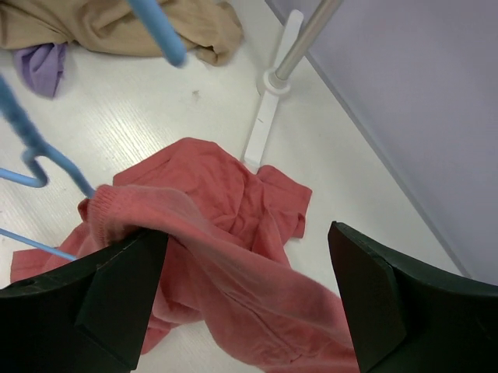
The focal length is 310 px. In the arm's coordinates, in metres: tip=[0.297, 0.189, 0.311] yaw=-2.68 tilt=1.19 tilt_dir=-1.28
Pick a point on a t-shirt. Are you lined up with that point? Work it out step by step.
T-shirt: pixel (233, 257)
Where the gripper would land, going straight down: (166, 261)
Offset right in the picture ≈ -0.009 m (measured parallel to the ground, though from here the point appears right of the landing spot)
Offset up in the picture ≈ -0.014 m
Picture right, in the arm's axes = (cos(yaw), sin(yaw)) = (cos(-2.68), sin(-2.68)) = (-0.895, -0.445)
Picture up, in the arm's axes = (-sin(yaw), cos(yaw)) = (0.445, -0.895)
Move = offset right * picture right + offset up * picture up = -0.009 * (-0.895, -0.445) + (-0.014) * (0.445, -0.895) = (0.002, 0.017) m
Goal = tip + move = (0.297, 0.189) + (0.002, 0.017) = (0.299, 0.206) m
Length of the move = sqrt(0.002^2 + 0.017^2) = 0.017 m
Lined up (within 0.02 m)? 0.017 < 0.02, so yes
